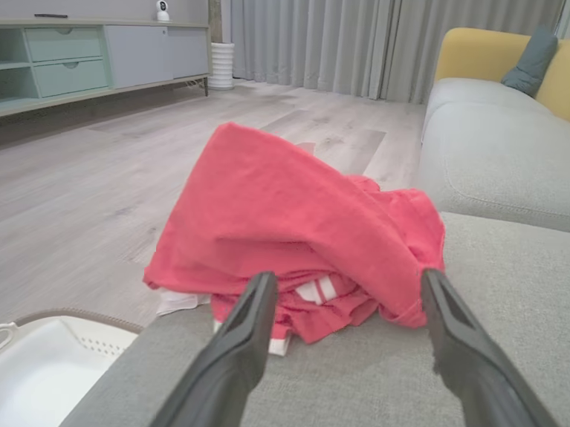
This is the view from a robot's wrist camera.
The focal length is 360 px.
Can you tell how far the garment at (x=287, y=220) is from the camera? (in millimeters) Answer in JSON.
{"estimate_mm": 248}
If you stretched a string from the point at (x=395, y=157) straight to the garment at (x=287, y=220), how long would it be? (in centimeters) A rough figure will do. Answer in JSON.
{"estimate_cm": 185}
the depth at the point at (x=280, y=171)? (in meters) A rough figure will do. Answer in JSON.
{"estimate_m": 0.26}
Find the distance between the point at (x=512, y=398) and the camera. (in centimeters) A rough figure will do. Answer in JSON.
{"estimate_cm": 6}
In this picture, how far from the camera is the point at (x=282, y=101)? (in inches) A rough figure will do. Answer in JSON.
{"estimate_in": 126}
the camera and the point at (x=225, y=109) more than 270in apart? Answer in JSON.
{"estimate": false}
